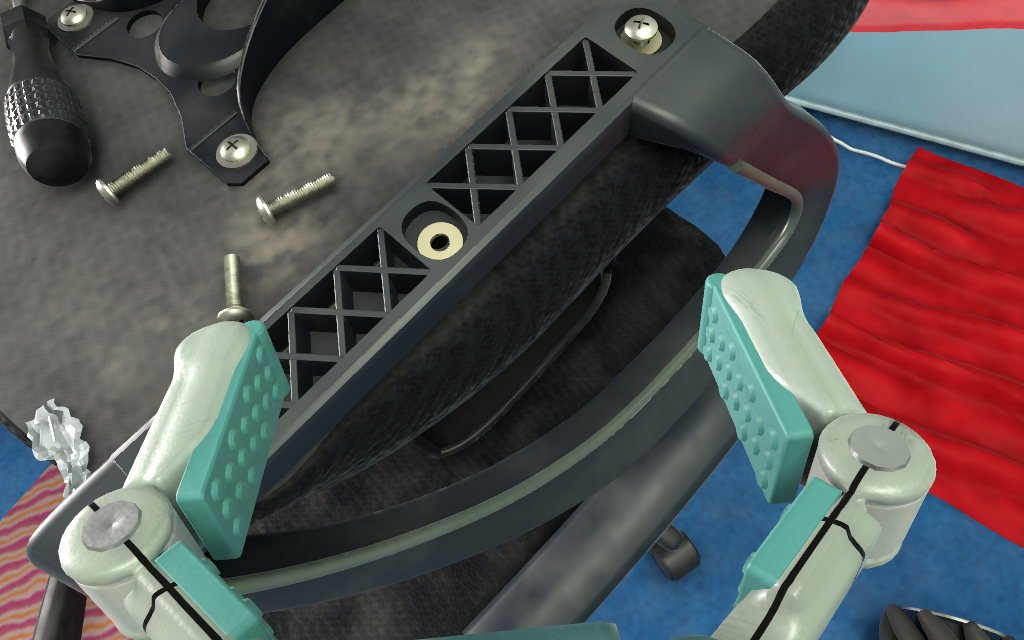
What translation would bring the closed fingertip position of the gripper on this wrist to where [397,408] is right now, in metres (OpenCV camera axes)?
(-0.038, 0.031, 0.141)

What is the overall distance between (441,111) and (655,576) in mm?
800

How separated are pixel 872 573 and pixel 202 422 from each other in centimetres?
101.0

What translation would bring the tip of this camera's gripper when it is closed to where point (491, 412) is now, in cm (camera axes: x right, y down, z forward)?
(-1.3, 7.5, 47.8)

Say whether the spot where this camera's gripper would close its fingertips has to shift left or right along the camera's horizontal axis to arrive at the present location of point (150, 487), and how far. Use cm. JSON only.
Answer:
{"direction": "left", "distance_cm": 4.2}

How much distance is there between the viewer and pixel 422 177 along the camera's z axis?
0.842ft

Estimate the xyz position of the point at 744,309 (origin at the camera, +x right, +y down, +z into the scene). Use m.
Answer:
(0.034, -0.002, 0.106)

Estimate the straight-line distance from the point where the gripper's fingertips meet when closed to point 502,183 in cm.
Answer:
16.5

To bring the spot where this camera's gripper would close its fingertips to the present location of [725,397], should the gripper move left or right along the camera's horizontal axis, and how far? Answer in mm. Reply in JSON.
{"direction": "right", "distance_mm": 37}

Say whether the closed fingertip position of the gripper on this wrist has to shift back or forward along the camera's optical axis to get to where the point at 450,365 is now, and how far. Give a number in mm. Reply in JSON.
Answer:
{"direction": "forward", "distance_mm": 147}

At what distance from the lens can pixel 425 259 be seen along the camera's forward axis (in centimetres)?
24.5

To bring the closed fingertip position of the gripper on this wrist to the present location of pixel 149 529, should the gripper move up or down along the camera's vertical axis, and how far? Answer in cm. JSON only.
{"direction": "down", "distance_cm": 2.3}

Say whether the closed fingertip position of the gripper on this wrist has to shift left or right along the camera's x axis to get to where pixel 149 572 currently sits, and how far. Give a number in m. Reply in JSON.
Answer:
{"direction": "left", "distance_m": 0.037}

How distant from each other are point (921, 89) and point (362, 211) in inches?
43.58

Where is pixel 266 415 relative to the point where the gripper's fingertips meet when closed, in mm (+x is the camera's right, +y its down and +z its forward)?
(-35, 14, -7)

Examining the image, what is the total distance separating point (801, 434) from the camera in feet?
0.294

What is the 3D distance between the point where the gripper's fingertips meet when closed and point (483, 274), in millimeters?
142

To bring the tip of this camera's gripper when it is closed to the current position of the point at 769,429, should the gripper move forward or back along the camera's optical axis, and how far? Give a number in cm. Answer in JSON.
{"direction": "back", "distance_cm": 2.7}

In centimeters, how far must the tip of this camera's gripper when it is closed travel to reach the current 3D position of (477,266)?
13.3

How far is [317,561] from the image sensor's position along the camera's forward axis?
0.277 m
